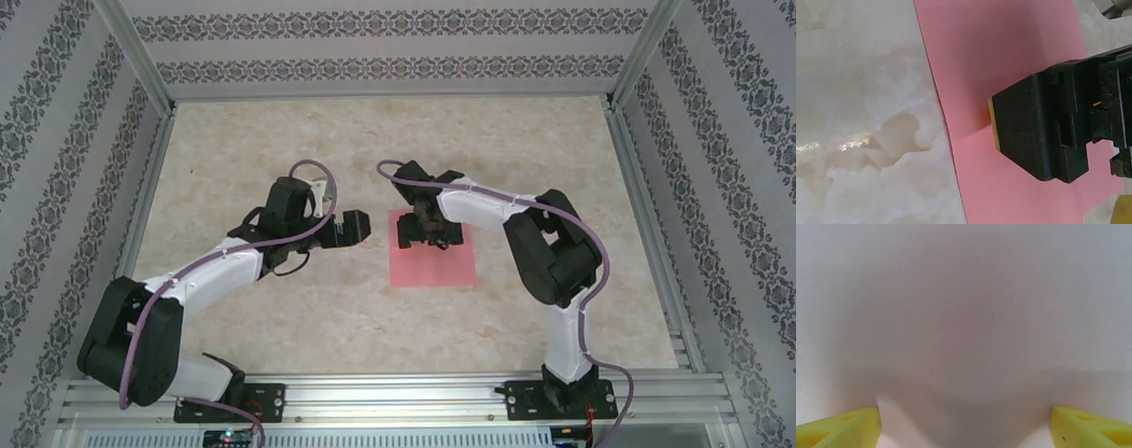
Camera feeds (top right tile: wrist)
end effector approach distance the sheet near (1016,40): 190 mm.
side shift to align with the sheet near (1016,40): 58 mm right.
